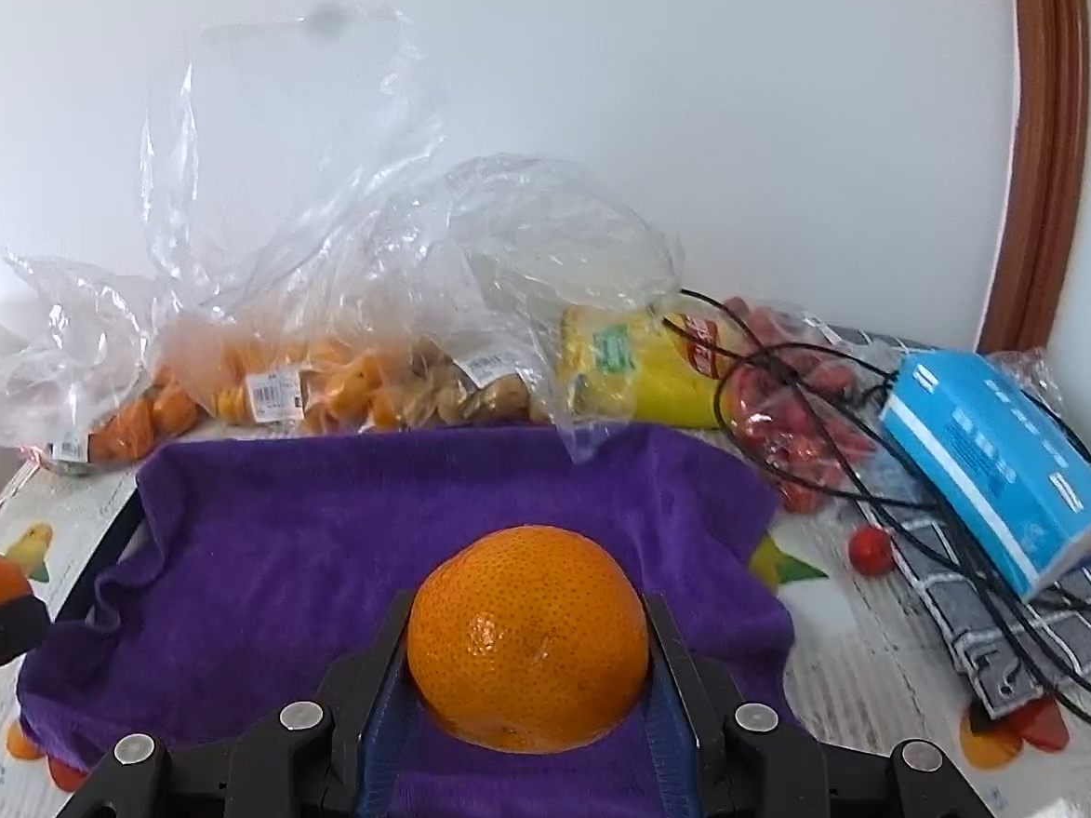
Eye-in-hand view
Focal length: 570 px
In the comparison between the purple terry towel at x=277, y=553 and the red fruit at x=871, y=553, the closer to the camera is the red fruit.
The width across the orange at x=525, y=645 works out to 4.2 centimetres.
